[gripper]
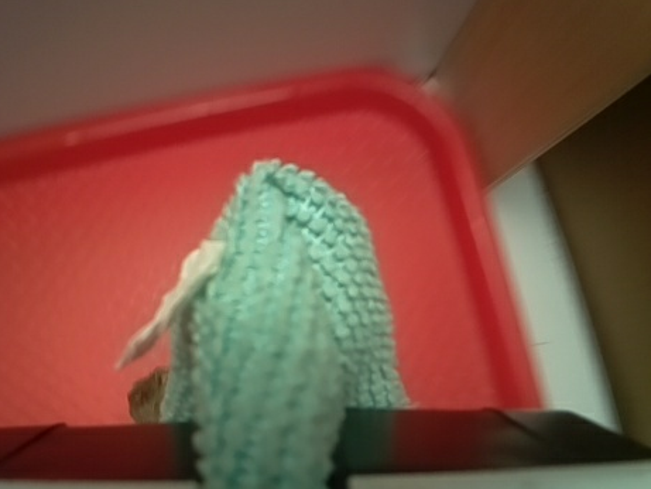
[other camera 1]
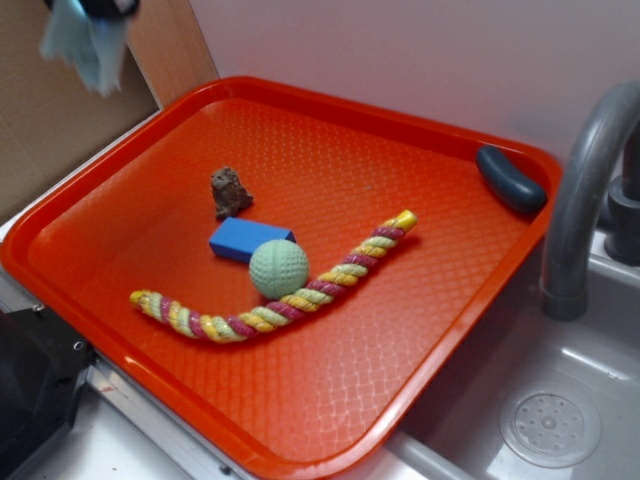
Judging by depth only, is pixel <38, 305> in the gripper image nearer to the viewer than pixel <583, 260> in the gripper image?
Yes

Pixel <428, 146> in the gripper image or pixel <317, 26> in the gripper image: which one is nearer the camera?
Pixel <317, 26> in the gripper image

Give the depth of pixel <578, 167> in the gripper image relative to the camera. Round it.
Approximately 25 cm

